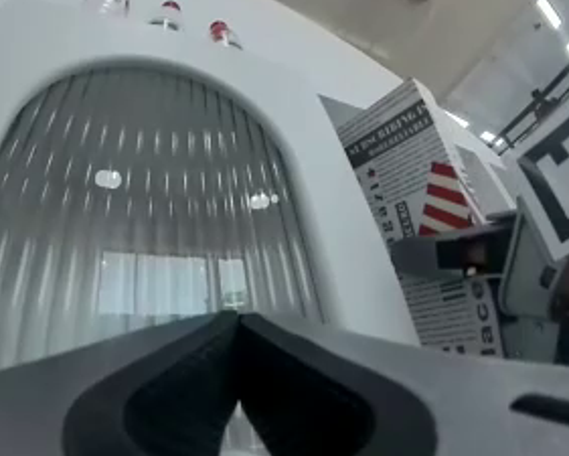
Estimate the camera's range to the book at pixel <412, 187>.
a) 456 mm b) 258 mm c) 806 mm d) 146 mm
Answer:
b) 258 mm
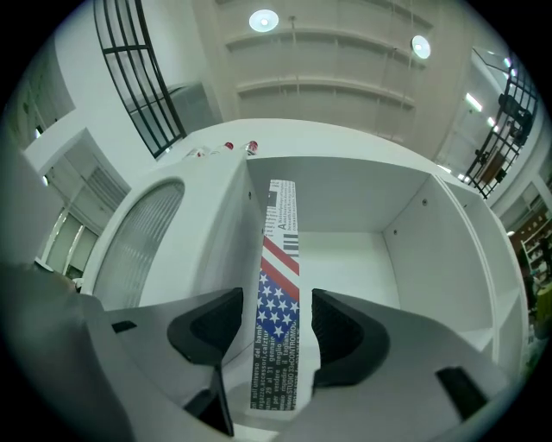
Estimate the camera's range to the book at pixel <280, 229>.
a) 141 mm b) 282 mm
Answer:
a) 141 mm
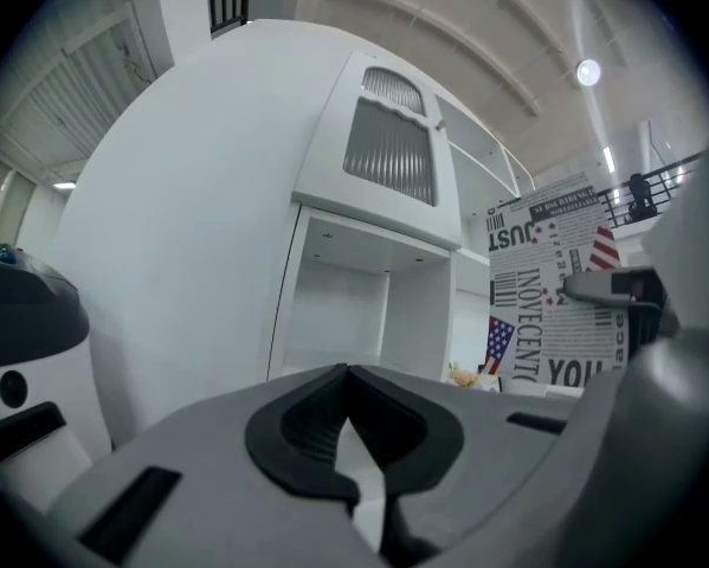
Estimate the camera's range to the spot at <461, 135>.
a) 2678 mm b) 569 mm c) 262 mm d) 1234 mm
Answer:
b) 569 mm
